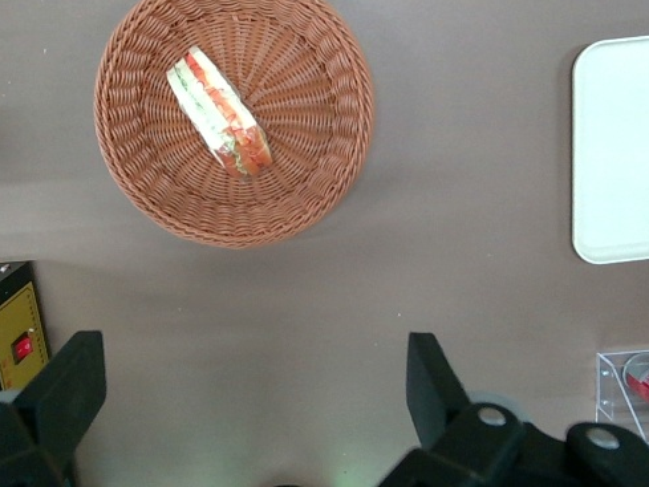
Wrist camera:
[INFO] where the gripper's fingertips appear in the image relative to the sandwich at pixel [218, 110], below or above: below
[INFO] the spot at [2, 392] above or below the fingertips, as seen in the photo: below
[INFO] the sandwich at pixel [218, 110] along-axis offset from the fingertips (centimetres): 33.3
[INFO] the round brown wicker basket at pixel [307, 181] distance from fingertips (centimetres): 43.0
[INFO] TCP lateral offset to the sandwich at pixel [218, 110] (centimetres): left 6.1
